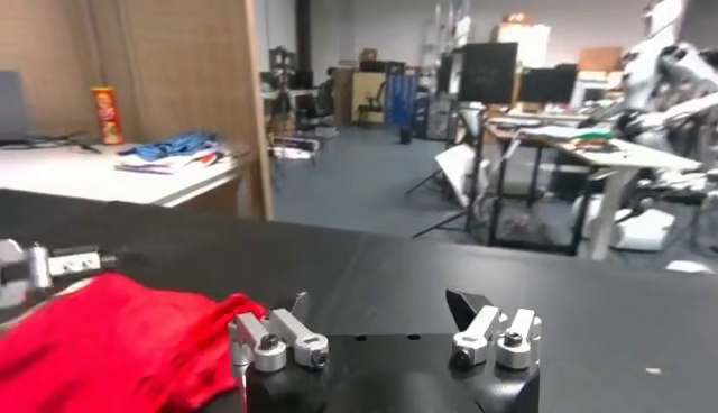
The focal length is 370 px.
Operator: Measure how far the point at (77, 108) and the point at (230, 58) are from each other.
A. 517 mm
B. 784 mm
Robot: B.
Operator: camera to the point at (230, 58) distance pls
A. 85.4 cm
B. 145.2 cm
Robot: B.
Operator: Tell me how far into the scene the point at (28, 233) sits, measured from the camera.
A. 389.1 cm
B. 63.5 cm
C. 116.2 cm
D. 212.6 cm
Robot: B.
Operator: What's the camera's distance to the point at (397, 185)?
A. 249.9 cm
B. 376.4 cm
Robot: B.
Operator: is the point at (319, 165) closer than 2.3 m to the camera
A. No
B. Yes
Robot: A.
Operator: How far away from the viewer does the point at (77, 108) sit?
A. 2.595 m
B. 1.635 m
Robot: B.
